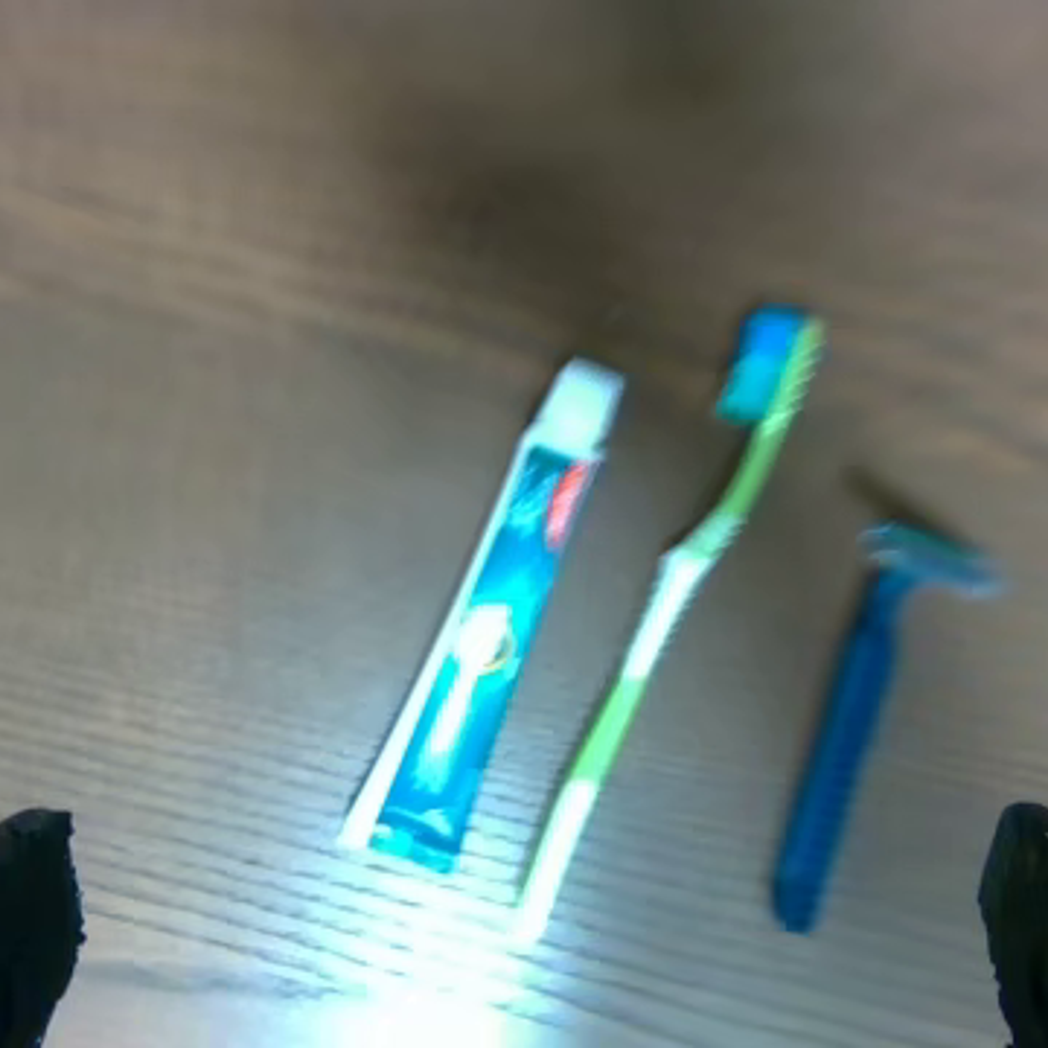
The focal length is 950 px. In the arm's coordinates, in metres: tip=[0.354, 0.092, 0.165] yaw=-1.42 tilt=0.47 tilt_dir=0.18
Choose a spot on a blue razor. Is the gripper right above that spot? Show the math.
Blue razor: at (918, 563)
Going straight down, the gripper lands at: (513, 657)
Offset right in the image ≈ 0.113 m
Offset up in the image ≈ 0.026 m
Image right, in the arm's axes = (cos(yaw), sin(yaw)) = (cos(-1.42), sin(-1.42)) = (0.150, -0.989)
Image up, in the arm's axes = (-sin(yaw), cos(yaw)) = (0.989, 0.150)
Move = offset right * image right + offset up * image up = 0.113 * (0.150, -0.989) + 0.026 * (0.989, 0.150) = (0.043, -0.108) m
Target = tip + move = (0.354, 0.092) + (0.043, -0.108) = (0.397, -0.016) m
Distance to move = sqrt(0.043^2 + (-0.108)^2) = 0.116 m
Lined up (within 0.02 m)? 0.116 >= 0.02, so no
